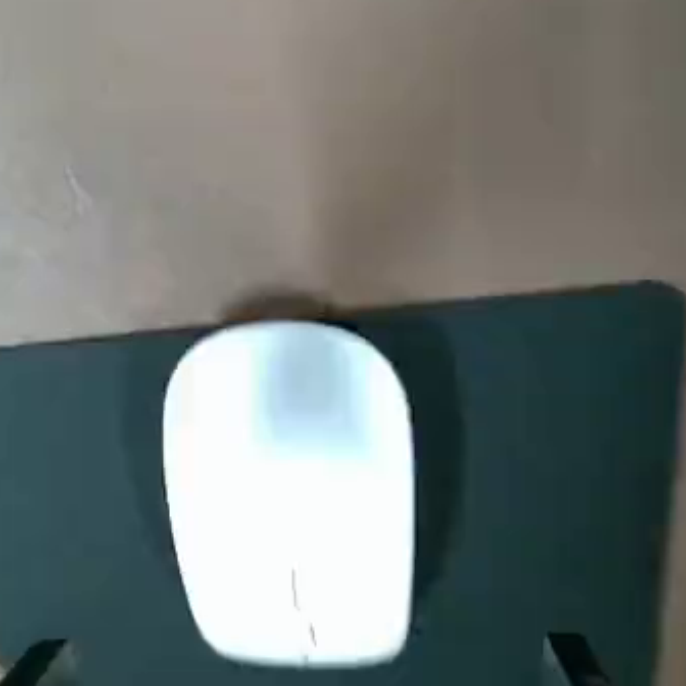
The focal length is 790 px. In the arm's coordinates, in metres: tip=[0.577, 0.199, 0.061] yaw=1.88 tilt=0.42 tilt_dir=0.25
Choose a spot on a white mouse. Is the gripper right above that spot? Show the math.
White mouse: at (286, 421)
Spot straight below the gripper: (328, 506)
Error right in the image ≈ -0.009 m
Error up in the image ≈ 0.025 m
Image right, in the arm's axes = (cos(yaw), sin(yaw)) = (cos(1.88), sin(1.88)) = (-0.304, 0.953)
Image up, in the arm's axes = (-sin(yaw), cos(yaw)) = (-0.953, -0.304)
Move = error right × image right + error up × image up = -0.009 × (-0.304, 0.953) + 0.025 × (-0.953, -0.304) = (-0.021, -0.016) m
Goal = tip + move = (0.577, 0.199) + (-0.021, -0.016) = (0.556, 0.183) m
Length of the move = √((-0.021)² + (-0.016)²) = 0.026 m
Lined up (within 0.02 m)? 0.026 ≥ 0.02, so no
